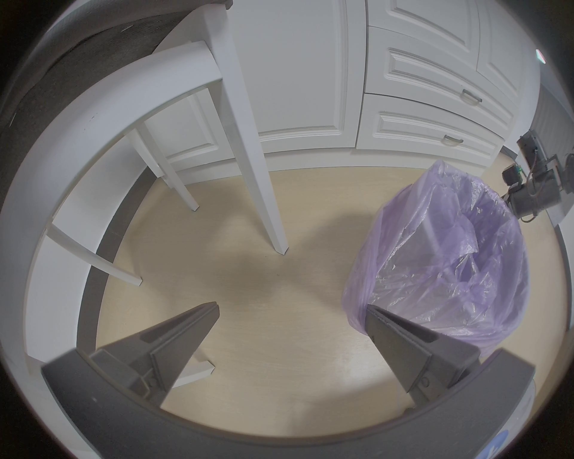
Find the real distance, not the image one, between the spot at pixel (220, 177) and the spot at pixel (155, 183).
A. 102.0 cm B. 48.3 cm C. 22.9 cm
B
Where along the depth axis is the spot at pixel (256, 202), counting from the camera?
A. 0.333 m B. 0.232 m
B
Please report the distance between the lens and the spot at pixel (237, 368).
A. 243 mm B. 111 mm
A
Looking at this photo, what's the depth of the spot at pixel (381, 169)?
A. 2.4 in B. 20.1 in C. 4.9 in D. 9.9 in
B
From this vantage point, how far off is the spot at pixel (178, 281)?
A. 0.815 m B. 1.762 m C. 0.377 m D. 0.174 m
C
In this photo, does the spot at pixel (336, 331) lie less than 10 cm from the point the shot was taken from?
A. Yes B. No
B
